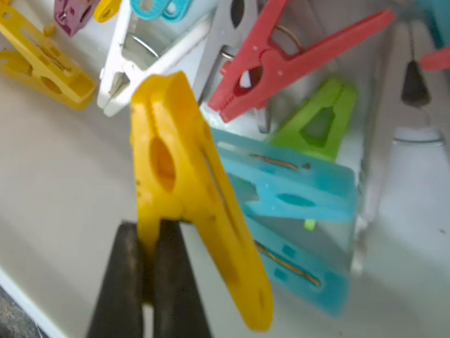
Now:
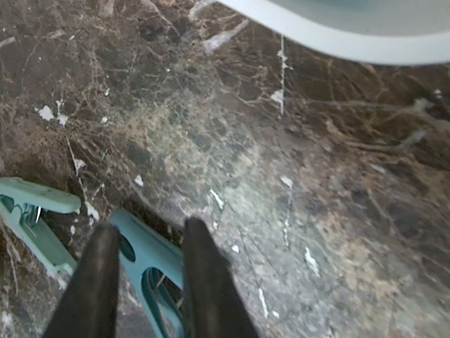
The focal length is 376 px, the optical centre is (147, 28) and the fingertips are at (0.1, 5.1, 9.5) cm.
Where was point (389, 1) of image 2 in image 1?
[352, 313]
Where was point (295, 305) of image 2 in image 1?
out of view
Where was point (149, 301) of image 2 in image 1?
out of view
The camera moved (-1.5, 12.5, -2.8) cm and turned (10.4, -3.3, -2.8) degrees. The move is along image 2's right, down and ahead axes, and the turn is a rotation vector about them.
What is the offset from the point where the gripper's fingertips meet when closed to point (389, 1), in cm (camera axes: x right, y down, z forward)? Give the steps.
In image 1: (352, 313)
Lens distortion: small
With the camera's turn undone = (352, 313) rotated by (-10.4, 3.3, 2.8) degrees = (404, 468)
Disparity in y = 468 − 1 = 467 px
Pixels from centre = 468 − 28 = 440 px
Depth = (focal length × move down − pixels from centre × move ahead) / disparity = (376 × 12.5 − 440 × (-2.8)) / 467 = (4700 − (-1232)) / 467 = 5932 / 467 = 12.7 cm
Right of the camera = (x − centre x) × depth / focal length = (389 − 147) × 12.7 / 376 = 8.2 cm
Down from the camera = (y − centre y) × depth / focal length = (1 − 28) × 12.7 / 376 = -0.9 cm
Offset = (right, down, depth) − fingertips = (8.2, -0.9, 12.7) − (0.1, 5.1, 9.5) = (8.1, -6.0, 3.2) cm
Between the fingers? no
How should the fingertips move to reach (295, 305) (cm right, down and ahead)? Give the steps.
In image 1: out of view, so can't triangulate
Depth ≈ 14.9 cm
Right of the camera ≈ 5.9 cm
Down from the camera ≈ 10.3 cm
Offset = (right, down, depth) − fingertips = (5.9, 10.3, 14.9) − (0.1, 5.1, 9.5) = (5.8, 5.2, 5.4) cm
Between the fingers? no
